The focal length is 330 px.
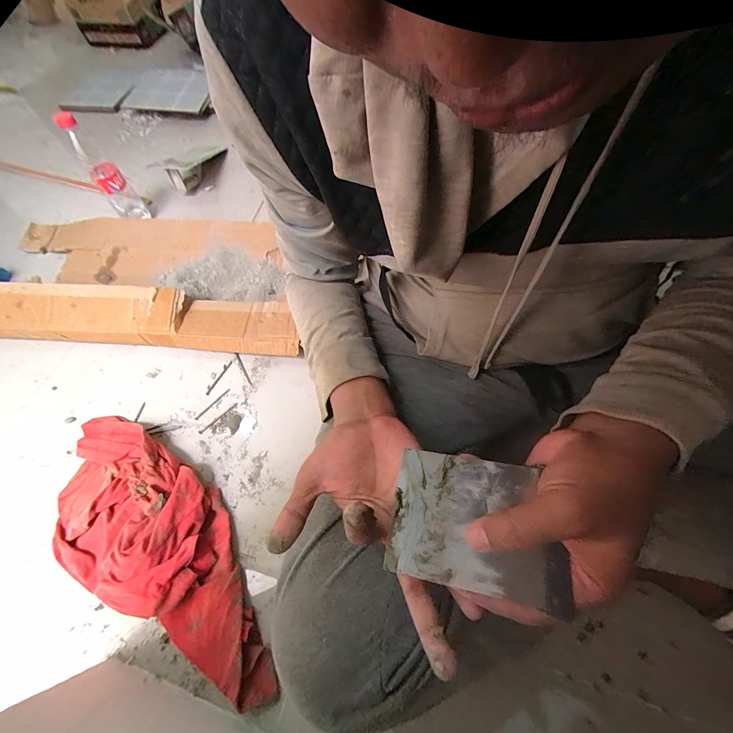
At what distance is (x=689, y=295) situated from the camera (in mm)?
286

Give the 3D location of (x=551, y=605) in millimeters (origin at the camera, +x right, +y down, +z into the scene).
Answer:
(100, 130, 177)

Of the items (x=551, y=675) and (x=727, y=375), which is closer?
(x=727, y=375)

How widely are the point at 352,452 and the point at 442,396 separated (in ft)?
0.496

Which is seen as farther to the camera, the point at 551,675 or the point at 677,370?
the point at 551,675

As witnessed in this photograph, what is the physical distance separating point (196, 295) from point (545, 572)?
0.682 meters

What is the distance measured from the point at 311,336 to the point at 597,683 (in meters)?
0.537

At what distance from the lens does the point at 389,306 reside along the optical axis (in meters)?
0.394

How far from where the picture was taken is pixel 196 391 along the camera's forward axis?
573 mm

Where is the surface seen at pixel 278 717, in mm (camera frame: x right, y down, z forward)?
(-104, 414, 384)

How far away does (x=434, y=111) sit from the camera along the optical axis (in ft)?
0.578

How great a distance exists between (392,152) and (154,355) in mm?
586

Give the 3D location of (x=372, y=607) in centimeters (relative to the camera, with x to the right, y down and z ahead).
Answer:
(0.5, 18.5, 25.0)

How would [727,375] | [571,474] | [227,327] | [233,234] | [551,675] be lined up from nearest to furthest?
[571,474] → [727,375] → [551,675] → [227,327] → [233,234]

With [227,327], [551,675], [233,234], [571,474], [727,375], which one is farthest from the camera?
[233,234]

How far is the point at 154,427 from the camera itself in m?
0.538

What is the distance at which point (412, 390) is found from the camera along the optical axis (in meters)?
0.376

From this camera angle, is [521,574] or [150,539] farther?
[150,539]

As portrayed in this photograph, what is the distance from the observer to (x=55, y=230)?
26.96 inches

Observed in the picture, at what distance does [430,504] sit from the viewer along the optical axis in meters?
0.214

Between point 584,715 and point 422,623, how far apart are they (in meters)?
0.366

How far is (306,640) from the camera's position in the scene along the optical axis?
0.793 ft

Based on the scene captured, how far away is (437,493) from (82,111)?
5.143 feet
